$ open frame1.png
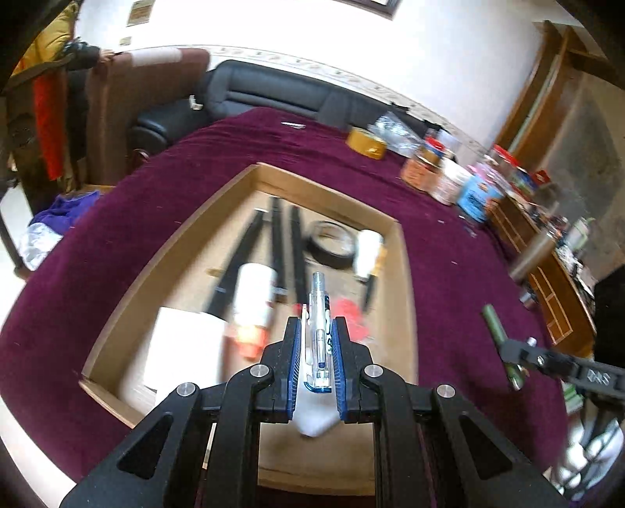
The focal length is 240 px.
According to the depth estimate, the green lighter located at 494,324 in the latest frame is 15.3cm from the camera.
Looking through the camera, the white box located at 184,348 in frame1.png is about 12.4cm away.
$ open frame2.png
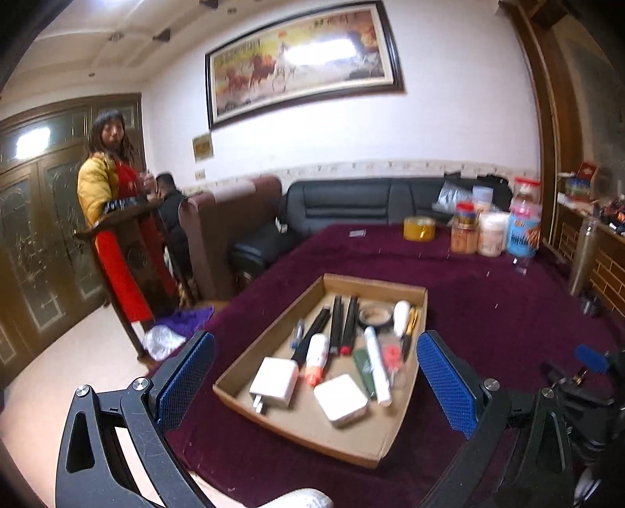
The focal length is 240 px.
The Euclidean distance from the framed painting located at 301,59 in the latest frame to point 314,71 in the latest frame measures 19.3cm.
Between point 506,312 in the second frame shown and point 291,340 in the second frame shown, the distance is 39.1cm.
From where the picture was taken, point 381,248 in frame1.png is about 28.1cm away.
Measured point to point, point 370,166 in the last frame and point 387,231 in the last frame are 116.2cm apart.
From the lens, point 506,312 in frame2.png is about 33.0cm away.
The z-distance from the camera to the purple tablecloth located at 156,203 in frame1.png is 22.3cm.
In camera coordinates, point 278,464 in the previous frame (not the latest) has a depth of 11.5cm.
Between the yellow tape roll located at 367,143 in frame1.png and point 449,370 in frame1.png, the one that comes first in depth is point 449,370 in frame1.png.
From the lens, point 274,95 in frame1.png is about 119.8cm away.
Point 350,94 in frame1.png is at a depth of 124.5cm.
